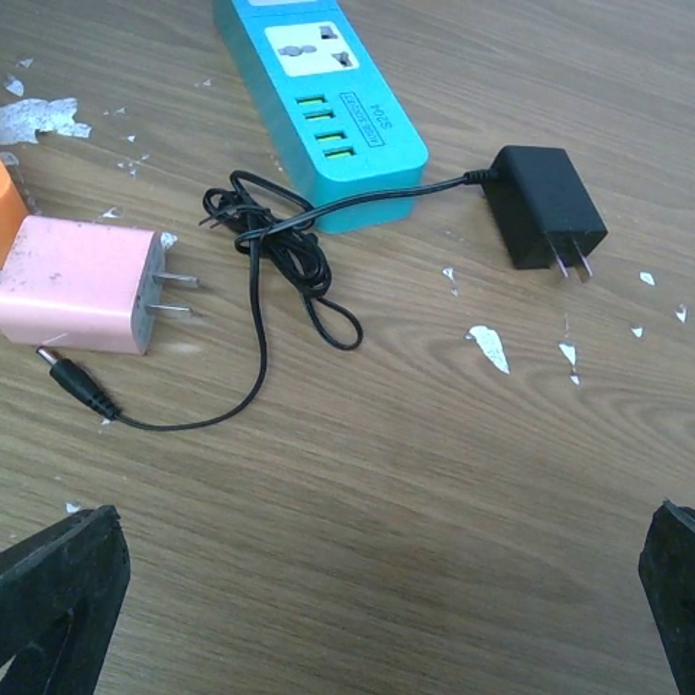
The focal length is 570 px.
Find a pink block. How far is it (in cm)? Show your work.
Position in the image: (81, 285)
Edge pixels: (70, 348), (85, 223)
Apparent span = √((85 - 70)² + (348 - 223)²) = 126 px
Actual span ≈ 4.2 cm
Depth = focal length · actual span / apparent span = 570 · 4.2 / 126 = 19.0 cm
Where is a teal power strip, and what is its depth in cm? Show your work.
Position in the image: (322, 104)
Edge pixels: (260, 118), (376, 64)
Apparent span = √((376 - 260)² + (118 - 64)²) = 128 px
Actual span ≈ 5.7 cm
Depth = focal length · actual span / apparent span = 570 · 5.7 / 128 = 25.4 cm
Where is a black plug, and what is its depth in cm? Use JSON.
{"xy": [545, 207], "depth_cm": 23.2}
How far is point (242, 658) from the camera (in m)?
0.162
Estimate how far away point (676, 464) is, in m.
0.218
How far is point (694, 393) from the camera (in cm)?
23.6
